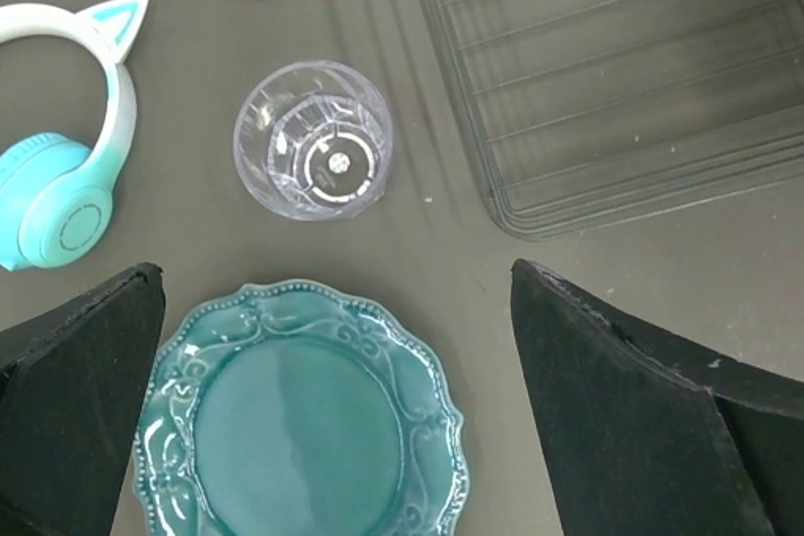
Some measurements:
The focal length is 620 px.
If the teal scalloped plate at pixel 298,435 stays put, does the gripper need to shift left to align with it?
Yep
which way does the teal scalloped plate at pixel 298,435 need to move to get to the teal cat-ear headphones? left or right?
Left
fingertips past the teal cat-ear headphones after moving the gripper 7.4 cm forward?
Nope
In the image, should the teal cat-ear headphones move up or down to reach the teal scalloped plate at pixel 298,435?
Down
Would a 3 cm forward shift leave the gripper's fingertips short of the teal scalloped plate at pixel 298,435?
Yep
